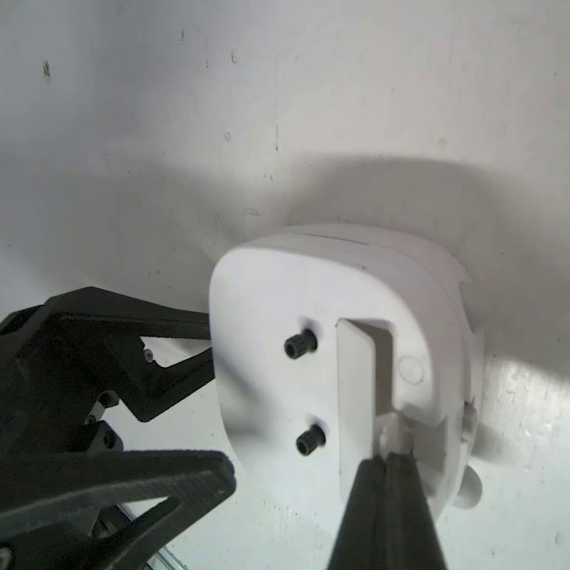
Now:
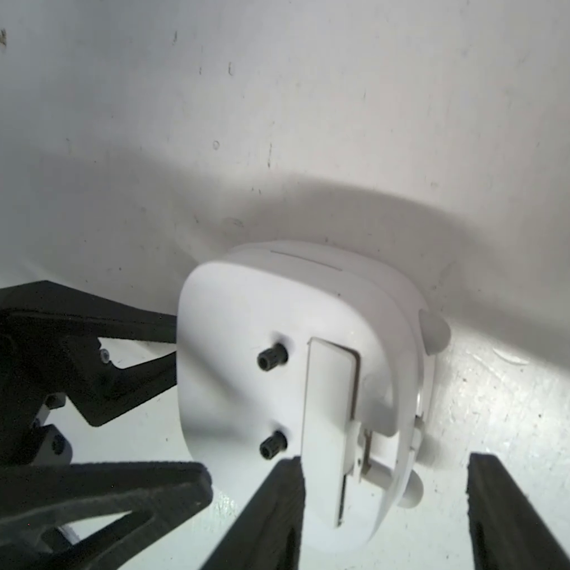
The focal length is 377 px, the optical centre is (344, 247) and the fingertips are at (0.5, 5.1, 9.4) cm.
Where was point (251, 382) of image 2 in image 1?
[283, 373]
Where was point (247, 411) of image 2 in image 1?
[281, 404]
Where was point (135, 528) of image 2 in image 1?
[165, 515]
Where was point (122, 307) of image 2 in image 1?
[159, 308]
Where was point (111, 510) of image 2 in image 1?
[139, 496]
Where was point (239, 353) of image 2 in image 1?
[268, 342]
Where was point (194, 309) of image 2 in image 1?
[222, 300]
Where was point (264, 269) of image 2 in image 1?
[286, 249]
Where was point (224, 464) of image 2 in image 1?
[266, 462]
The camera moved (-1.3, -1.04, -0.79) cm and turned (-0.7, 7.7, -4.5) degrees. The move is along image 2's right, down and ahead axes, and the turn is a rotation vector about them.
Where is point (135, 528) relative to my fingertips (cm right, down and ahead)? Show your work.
Same point in image 1: (165, 515)
Lens distortion: small
Without the rotation = (165, 515) rotated by (0.7, -7.7, 4.5) degrees = (78, 512)
Shift in x = 78 - 135 = -57 px
Pixels from centre = 78 - 344 = -266 px
Depth = (focal length · move right - pixels from centre · move ahead) / shift = (377 · (-1.3) - (-266) · (-0.79)) / (-57) = (-490.1 - 210.14) / (-57) = -700.24 / (-57) = 12.3 cm
Right of the camera ≈ -6.9 cm
Down from the camera ≈ 8.6 cm
From the fingertips = (right, down, depth) - fingertips = (-6.9, 8.6, 12.3) - (0.5, 5.1, 9.4) = (-7.4, 3.5, 2.9) cm
Between the fingers? no
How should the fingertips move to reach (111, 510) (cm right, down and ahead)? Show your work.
Same point in image 1: (139, 496)
Lens distortion: small
Without the rotation = (139, 496) rotated by (0.7, -7.7, 4.5) degrees = (49, 492)
Shift in x = 49 - 111 = -62 px
Pixels from centre = 49 - 344 = -295 px
Depth = (focal length · move right - pixels from centre · move ahead) / shift = (377 · (-1.3) - (-295) · (-0.79)) / (-62) = (-490.1 - 233.05) / (-62) = -723.15 / (-62) = 11.7 cm
Right of the camera ≈ -7.3 cm
Down from the camera ≈ 7.6 cm
From the fingertips = (right, down, depth) - fingertips = (-7.3, 7.6, 11.7) - (0.5, 5.1, 9.4) = (-7.8, 2.5, 2.3) cm
Between the fingers? no
